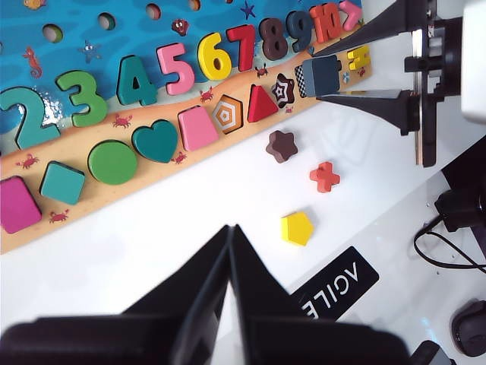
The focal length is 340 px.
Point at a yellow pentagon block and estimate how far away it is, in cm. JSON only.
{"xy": [297, 227], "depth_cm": 33.1}
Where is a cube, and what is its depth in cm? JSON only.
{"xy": [326, 75], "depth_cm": 28.8}
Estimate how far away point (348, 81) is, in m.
0.410
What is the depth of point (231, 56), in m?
0.305
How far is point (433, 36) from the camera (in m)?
0.234
